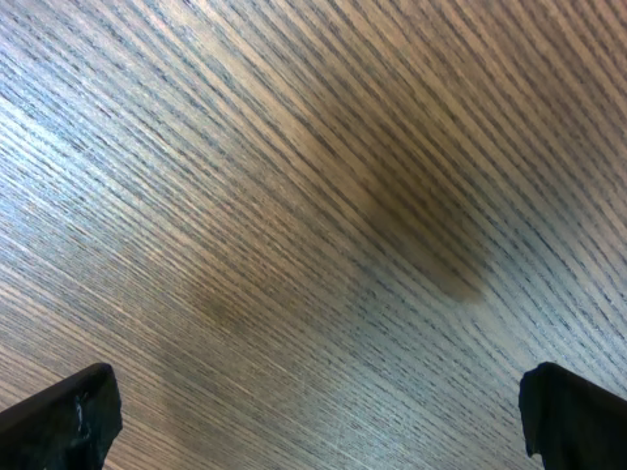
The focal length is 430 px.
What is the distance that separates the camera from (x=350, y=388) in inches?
4.91

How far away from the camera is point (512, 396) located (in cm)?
12.2

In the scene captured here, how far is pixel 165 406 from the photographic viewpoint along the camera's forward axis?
0.133m

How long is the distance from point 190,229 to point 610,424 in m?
0.094

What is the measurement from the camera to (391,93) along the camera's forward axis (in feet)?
0.294

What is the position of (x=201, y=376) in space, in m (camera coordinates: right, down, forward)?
(-0.033, 0.042, 0.127)

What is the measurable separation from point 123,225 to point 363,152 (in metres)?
0.062

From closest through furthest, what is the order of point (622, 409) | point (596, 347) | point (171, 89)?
point (622, 409), point (171, 89), point (596, 347)

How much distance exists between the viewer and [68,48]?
90mm

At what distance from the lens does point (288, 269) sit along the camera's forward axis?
0.109 m

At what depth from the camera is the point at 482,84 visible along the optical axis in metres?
0.087

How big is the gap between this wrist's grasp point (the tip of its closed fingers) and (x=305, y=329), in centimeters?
2.4

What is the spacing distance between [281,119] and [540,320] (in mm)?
85

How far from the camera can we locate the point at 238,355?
4.81 inches

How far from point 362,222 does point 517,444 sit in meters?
0.091

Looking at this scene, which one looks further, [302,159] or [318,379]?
[318,379]

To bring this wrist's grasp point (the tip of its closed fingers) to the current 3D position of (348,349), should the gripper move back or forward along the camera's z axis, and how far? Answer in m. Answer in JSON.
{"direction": "forward", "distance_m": 0.024}

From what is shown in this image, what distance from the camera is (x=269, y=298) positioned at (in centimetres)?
11.3

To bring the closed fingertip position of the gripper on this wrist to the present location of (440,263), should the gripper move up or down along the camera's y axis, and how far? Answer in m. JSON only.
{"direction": "up", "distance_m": 0.027}

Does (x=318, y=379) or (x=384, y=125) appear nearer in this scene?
(x=384, y=125)

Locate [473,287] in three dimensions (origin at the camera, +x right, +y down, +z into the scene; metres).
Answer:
(0.041, 0.014, 0.108)

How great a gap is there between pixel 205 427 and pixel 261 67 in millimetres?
110

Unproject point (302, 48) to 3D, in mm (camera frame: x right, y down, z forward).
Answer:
(-2, -38, 87)

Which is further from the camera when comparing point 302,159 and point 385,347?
point 385,347

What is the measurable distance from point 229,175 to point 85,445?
0.063 metres

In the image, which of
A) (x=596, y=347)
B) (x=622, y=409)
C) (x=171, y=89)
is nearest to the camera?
(x=622, y=409)

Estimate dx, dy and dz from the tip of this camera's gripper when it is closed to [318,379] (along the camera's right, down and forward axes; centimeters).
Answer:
(-0.1, 0.8, 2.9)
